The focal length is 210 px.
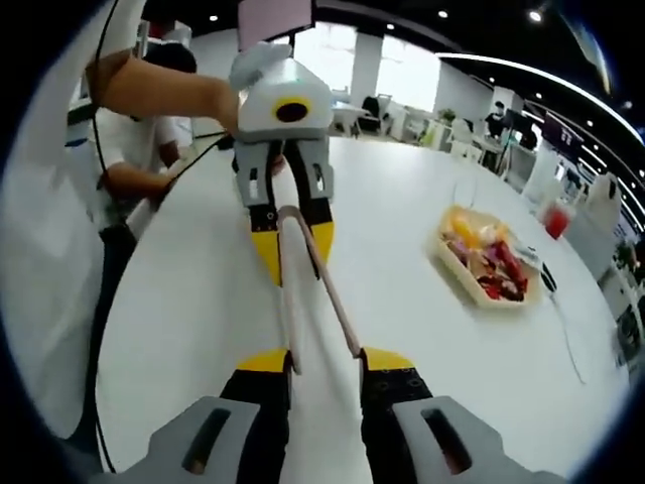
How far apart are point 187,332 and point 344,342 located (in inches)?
5.56

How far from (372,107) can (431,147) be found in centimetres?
177.9

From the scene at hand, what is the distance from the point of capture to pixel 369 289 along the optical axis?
212 mm

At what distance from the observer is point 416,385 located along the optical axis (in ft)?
0.198

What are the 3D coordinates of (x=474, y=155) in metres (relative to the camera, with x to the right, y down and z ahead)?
(0.664, -0.425, 0.722)

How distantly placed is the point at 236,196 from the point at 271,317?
23.4cm

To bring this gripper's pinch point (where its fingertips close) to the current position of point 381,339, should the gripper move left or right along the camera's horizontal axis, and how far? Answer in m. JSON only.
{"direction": "right", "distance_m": 0.037}

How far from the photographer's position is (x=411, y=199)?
1.222 ft

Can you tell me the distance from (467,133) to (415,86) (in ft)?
7.681

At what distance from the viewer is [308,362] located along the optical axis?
0.153 meters

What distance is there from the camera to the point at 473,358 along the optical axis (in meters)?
0.154

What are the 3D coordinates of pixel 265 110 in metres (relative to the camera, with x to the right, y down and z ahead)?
(-0.042, -0.097, 0.120)

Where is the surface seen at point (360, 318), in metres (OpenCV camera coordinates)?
(0.031, 0.062, 0.187)

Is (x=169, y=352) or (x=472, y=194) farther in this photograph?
(x=472, y=194)

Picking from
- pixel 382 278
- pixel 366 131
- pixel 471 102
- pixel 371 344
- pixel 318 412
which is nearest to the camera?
pixel 318 412

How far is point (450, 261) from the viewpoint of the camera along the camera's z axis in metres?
0.220

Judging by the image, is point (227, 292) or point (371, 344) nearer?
point (371, 344)

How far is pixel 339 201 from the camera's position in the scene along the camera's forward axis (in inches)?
13.18

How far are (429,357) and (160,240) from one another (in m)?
0.351

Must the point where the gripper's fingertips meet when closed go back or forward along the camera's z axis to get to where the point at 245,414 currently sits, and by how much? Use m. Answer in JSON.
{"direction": "back", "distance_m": 0.079}

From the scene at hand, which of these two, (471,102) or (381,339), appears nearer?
(381,339)

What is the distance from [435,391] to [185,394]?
20.5cm

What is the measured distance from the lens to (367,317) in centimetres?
18.9

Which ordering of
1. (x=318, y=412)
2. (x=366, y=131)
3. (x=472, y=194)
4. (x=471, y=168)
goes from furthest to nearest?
1. (x=366, y=131)
2. (x=471, y=168)
3. (x=472, y=194)
4. (x=318, y=412)

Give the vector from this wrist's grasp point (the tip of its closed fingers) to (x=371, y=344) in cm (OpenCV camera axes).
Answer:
(2.7, 2.5, 4.0)

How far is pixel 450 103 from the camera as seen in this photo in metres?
3.602

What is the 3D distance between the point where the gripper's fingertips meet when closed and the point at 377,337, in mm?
60
